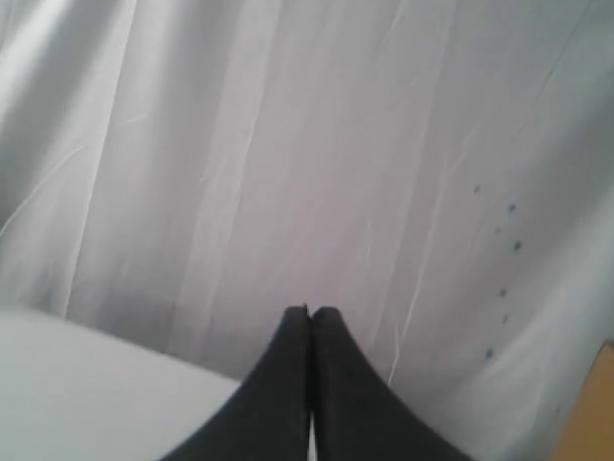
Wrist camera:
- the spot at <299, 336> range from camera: 0.10 m
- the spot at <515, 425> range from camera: 0.79 m
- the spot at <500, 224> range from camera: 0.77 m
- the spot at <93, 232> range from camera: 0.85 m
